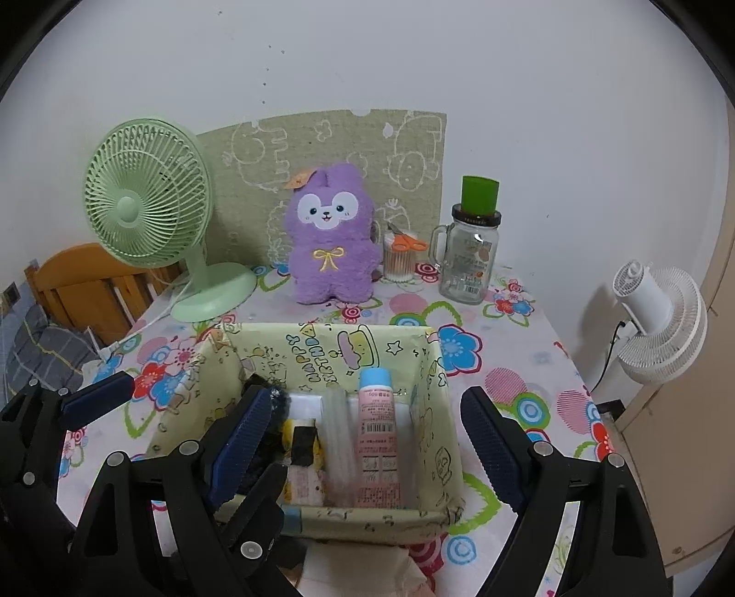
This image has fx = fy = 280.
For a time-of-flight sensor at the lens, would the purple plush at (329, 234) or the blue cap at (375, 377) return its echo later? Answer the blue cap at (375, 377) or the purple plush at (329, 234).
Answer:
The purple plush
Does moving the green lid at (480, 197) to the image centre require decreasing its x-coordinate?
Answer:
Yes
Which would be the incorrect pick if the instruction was 'take the one on the left in this view', the purple plush at (329, 234) or the green lid at (480, 197)?
Answer:
The green lid
